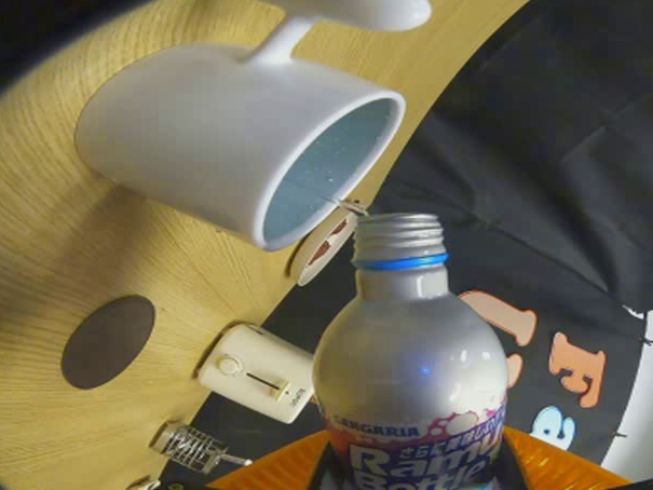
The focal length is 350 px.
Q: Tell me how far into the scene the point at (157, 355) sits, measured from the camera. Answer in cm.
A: 33.4
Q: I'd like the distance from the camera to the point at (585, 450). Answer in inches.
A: 29.1
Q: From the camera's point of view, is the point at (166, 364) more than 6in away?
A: yes
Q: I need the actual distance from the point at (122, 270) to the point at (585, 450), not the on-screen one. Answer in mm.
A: 1337
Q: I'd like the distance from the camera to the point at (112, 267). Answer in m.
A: 0.190
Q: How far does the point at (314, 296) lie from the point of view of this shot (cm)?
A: 87.3
